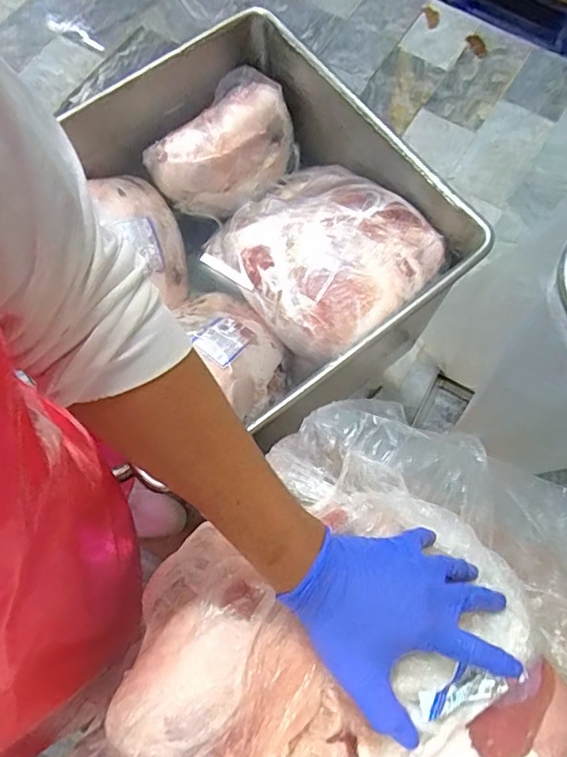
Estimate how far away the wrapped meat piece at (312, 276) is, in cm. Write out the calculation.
Edge pixels: (269, 327), (414, 206)
Actual span ≈ 34.3 cm
Apparent span = √((414 - 269)² + (327 - 206)²) = 189 px
Focal length ≈ 540 px
Distance from the camera = focal length × actual span / apparent span = 540 × 34.3 / 189 = 98.0 cm
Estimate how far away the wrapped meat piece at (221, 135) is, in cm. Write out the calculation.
Edge pixels: (163, 196), (281, 86)
Actual span ≈ 31.5 cm
Apparent span = √((281 - 163)² + (196 - 86)²) = 161 px
Distance from the camera = focal length × actual span / apparent span = 540 × 31.5 / 161 = 105.7 cm
